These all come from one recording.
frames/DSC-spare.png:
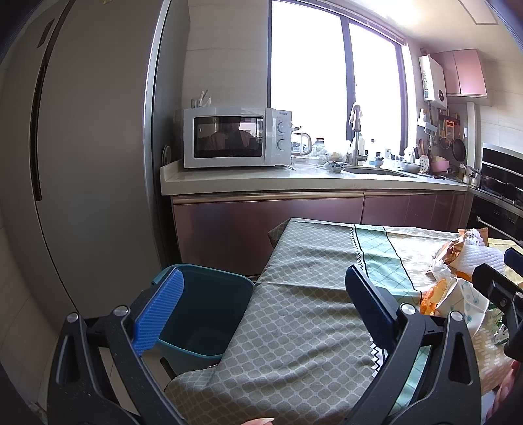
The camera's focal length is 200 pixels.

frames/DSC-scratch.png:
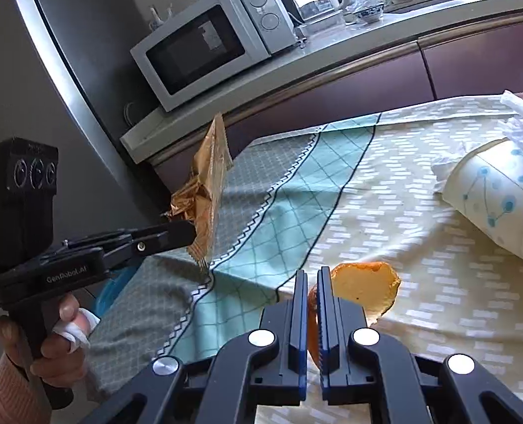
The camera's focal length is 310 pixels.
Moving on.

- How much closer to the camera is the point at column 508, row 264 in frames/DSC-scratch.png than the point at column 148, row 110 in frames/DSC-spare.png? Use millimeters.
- 310 mm.
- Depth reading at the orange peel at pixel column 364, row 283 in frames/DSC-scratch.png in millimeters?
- 132 mm.
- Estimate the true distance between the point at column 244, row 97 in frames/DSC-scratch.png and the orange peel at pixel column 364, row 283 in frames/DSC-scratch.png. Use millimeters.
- 604 mm.
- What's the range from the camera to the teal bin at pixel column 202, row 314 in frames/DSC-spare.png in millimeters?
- 427 mm.
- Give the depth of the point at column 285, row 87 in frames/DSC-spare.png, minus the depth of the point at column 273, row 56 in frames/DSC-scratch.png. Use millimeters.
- 395 mm.
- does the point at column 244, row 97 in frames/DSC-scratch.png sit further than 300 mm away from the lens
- Yes.
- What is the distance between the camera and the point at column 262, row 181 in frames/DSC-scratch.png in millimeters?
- 398 mm.
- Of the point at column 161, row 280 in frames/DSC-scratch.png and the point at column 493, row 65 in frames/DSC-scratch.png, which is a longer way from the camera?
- The point at column 493, row 65 in frames/DSC-scratch.png.
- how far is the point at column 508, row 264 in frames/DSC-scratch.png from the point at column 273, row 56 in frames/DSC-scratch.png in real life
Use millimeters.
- 837 mm.
